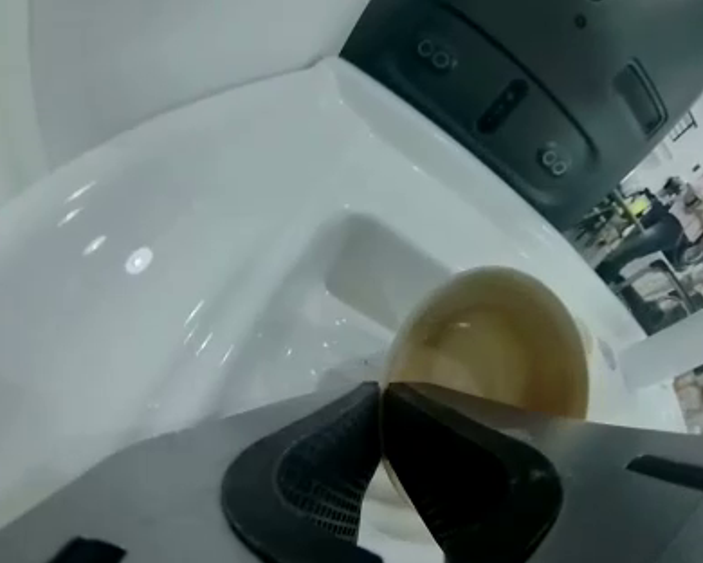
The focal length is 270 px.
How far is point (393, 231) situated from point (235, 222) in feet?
0.262

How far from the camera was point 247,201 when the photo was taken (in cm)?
9.4

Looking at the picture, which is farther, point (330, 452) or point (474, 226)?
point (474, 226)

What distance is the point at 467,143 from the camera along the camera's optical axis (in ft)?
1.142

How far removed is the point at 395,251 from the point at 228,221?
86mm

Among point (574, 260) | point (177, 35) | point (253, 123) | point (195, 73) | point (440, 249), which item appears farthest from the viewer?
point (574, 260)

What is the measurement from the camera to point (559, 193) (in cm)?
35.7

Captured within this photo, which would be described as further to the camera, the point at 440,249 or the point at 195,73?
the point at 440,249

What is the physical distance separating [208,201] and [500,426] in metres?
0.111

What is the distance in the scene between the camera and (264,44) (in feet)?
0.337

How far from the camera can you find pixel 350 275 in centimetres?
14.8

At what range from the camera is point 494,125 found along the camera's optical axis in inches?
12.49

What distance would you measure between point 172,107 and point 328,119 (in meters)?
0.087

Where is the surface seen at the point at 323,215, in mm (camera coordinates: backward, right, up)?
(-118, -12, 29)

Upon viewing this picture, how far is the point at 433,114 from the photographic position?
0.336m

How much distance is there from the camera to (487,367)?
5.51 inches

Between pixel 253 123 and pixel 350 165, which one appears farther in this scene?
pixel 350 165

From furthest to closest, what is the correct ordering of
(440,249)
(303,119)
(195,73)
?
(440,249), (303,119), (195,73)

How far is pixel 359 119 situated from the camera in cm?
15.8

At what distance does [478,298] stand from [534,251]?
11.8 cm

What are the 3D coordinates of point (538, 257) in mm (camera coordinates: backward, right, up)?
(-202, 158, 18)

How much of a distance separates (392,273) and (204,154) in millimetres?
106

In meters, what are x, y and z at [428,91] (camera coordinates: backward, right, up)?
(-0.315, 0.102, 0.261)
